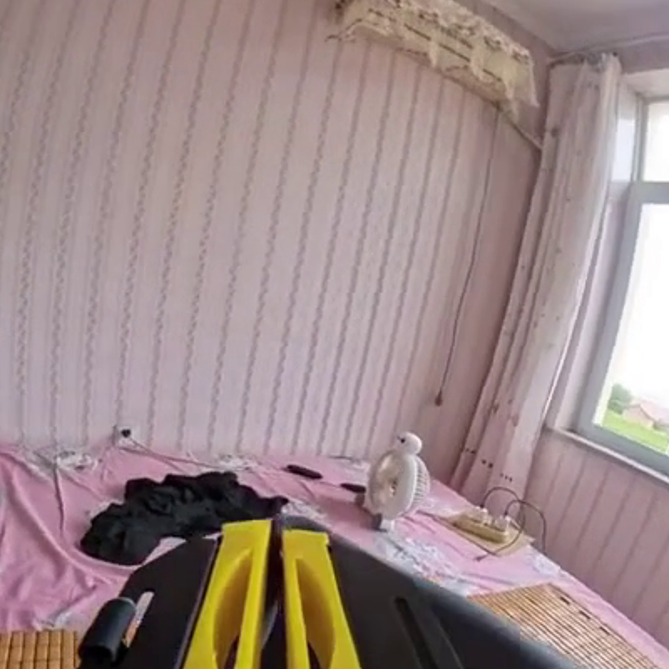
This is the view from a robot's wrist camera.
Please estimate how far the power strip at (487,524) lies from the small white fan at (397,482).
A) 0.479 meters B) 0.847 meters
A)
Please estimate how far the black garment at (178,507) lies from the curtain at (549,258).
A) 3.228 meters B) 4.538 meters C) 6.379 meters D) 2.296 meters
D)
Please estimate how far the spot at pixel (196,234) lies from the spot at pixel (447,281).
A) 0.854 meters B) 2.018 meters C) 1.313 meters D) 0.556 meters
C)
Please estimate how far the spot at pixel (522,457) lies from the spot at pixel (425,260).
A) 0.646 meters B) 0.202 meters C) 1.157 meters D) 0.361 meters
C)
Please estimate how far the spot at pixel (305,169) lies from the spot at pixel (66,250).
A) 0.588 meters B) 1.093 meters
B)
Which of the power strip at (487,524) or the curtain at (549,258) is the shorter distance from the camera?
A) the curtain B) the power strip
B)
